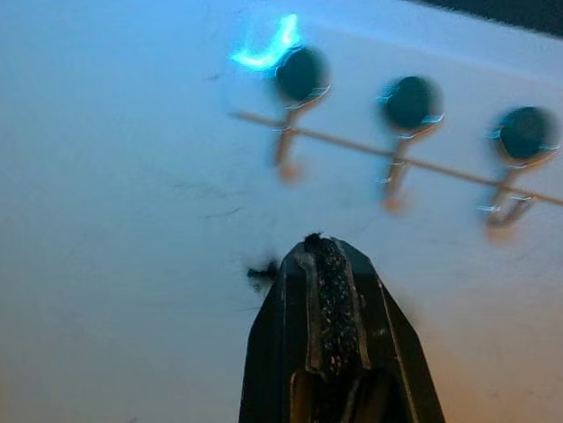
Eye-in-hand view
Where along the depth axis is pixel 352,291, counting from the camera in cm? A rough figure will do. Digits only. 8
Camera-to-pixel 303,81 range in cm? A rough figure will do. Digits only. 17
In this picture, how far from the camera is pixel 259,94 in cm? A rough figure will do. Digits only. 17
